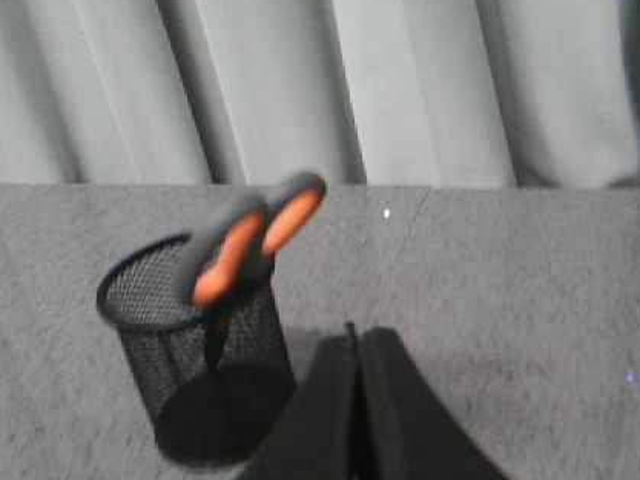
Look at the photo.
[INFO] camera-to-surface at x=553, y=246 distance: 516 millimetres.
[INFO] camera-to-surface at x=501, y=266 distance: 507 millimetres.
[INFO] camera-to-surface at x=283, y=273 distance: 549 millimetres.
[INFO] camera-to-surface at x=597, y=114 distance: 580 millimetres.
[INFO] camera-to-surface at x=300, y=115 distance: 653 millimetres.
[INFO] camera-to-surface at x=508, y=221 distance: 553 millimetres.
